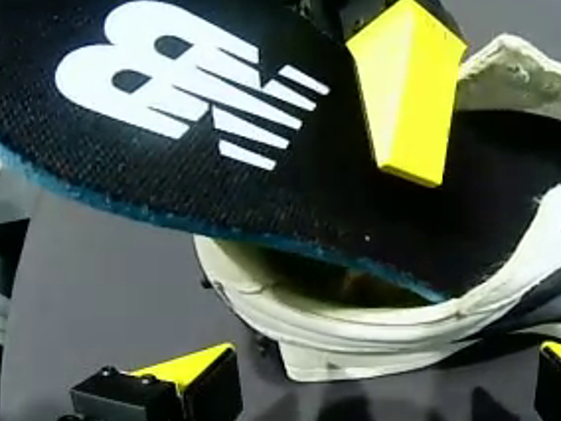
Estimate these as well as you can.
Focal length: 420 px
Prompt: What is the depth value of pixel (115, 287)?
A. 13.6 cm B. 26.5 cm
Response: B.

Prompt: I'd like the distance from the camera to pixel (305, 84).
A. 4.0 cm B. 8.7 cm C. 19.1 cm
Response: B.

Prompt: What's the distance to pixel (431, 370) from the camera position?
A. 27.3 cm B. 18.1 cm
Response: B.

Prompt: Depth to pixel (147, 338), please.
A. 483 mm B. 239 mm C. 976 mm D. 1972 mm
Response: B.

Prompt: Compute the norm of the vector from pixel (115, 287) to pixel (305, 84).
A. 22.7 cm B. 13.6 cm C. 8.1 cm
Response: A.

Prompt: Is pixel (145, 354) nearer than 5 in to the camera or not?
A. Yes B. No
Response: B.

